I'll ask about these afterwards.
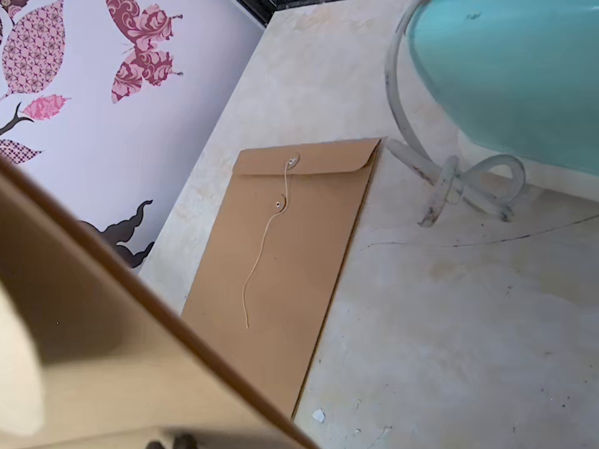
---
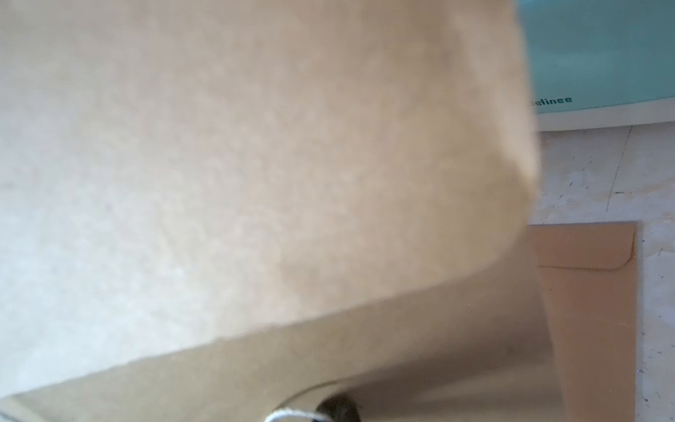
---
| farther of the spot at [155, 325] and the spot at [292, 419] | spot at [292, 419] |
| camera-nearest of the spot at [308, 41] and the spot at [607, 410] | spot at [308, 41] |
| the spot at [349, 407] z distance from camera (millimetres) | 83 |
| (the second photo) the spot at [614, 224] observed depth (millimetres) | 331 |
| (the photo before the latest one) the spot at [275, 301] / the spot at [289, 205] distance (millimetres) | 120 |
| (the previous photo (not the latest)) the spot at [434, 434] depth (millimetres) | 376 |
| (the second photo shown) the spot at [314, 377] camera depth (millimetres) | 77 |
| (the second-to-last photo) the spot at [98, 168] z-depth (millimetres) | 709 |
